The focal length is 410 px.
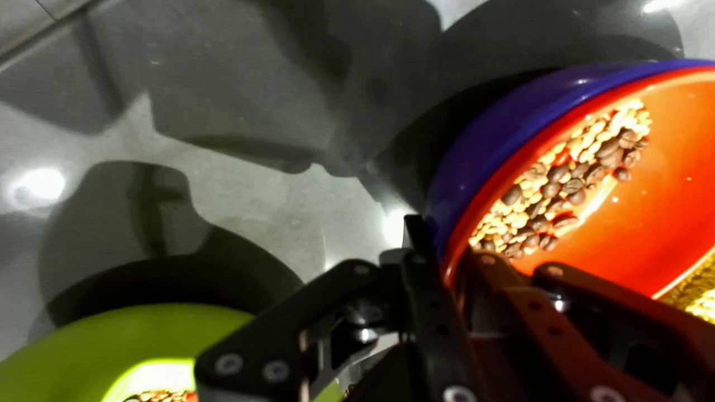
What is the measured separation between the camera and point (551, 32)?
161 mm

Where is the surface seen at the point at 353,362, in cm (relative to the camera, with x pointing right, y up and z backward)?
(-0.1, -4.5, -11.4)

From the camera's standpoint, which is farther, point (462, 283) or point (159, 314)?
point (159, 314)

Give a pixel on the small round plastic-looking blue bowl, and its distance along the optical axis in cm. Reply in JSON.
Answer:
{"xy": [671, 185], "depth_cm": 18.1}

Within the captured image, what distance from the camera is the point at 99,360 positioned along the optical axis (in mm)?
137

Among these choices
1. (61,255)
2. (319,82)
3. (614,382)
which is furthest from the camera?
(61,255)

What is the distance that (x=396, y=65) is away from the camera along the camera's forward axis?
0.514ft

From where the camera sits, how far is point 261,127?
0.530 ft

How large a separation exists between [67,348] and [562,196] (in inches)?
8.39

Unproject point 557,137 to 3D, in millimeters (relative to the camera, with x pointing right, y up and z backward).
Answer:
(55, 18, -113)

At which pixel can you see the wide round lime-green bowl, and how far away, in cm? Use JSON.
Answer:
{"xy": [139, 335], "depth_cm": 15.0}

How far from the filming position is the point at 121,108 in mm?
147

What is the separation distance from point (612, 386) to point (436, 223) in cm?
7.4

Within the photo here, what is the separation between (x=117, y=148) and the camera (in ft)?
0.512

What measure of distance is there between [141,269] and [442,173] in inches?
5.87

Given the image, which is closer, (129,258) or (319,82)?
(319,82)

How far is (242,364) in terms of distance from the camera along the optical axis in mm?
84

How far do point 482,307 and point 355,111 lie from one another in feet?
0.295

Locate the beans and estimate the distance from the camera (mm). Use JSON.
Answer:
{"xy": [558, 185], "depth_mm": 188}

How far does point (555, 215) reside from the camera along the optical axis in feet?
0.654
